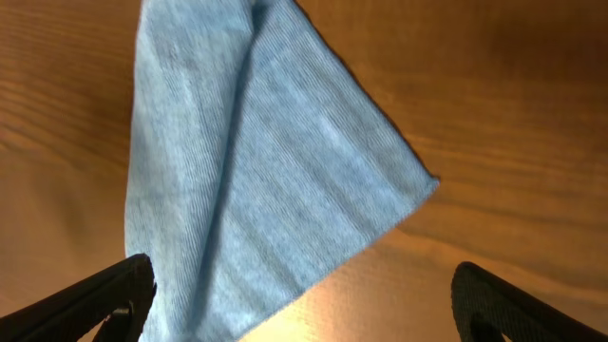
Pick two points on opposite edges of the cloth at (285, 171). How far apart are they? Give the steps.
Real size ~ 24.1 cm
Endpoints: (129, 171), (426, 171)
Size in pixels = 426 - 129 = 297 px
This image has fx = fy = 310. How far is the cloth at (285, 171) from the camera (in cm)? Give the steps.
Distance from the camera = focal length * real size / size in pixels = 310 * 24.1 / 297 = 25.2 cm
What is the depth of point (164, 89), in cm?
23.4
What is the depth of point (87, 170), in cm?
28.7
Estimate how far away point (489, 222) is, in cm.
19.9
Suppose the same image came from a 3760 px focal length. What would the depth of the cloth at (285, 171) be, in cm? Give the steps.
Distance from the camera = focal length * real size / size in pixels = 3760 * 24.1 / 297 = 305.1 cm
